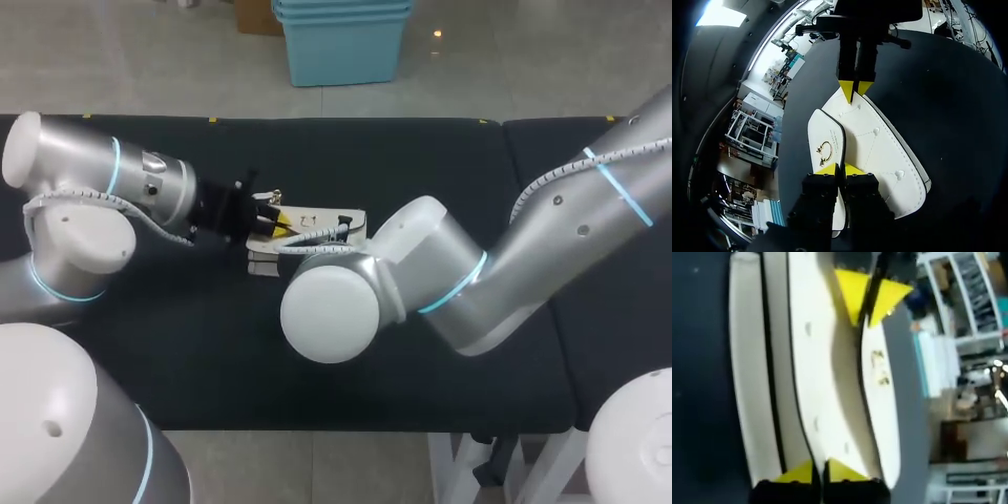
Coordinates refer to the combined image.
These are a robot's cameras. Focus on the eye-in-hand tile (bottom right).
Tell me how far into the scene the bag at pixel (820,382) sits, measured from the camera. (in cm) 11.3 centimeters
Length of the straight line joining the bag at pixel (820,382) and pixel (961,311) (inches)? 112.6 inches
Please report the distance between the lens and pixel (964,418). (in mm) 4142 millimeters
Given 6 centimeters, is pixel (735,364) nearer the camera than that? No
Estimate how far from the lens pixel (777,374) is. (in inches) 5.3 inches
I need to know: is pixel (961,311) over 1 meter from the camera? Yes
